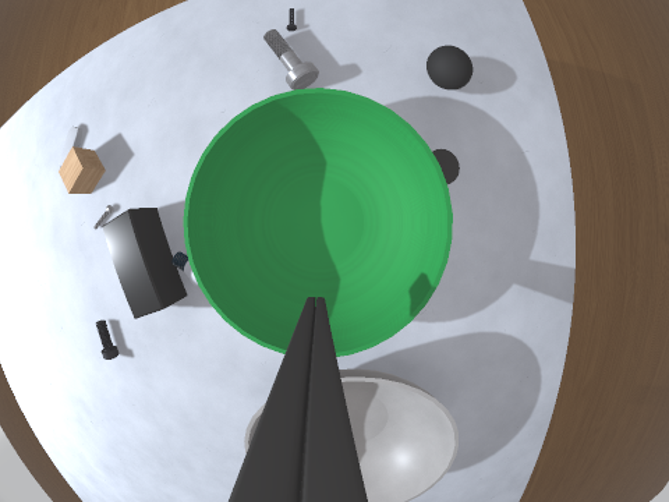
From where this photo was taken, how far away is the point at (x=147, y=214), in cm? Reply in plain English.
The distance between the lens and the point at (x=147, y=214) is 18.9 cm.
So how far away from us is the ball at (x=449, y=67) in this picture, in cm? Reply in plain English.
Looking through the camera, the ball at (x=449, y=67) is about 15.3 cm away.
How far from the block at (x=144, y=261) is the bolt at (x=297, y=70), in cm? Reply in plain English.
The vector from the bolt at (x=297, y=70) to the block at (x=144, y=261) has a length of 16.5 cm.
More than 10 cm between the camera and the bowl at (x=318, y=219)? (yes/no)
Yes
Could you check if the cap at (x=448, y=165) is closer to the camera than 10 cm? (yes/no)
No
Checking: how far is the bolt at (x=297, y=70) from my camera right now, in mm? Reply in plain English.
The distance between the lens and the bolt at (x=297, y=70) is 165 mm.
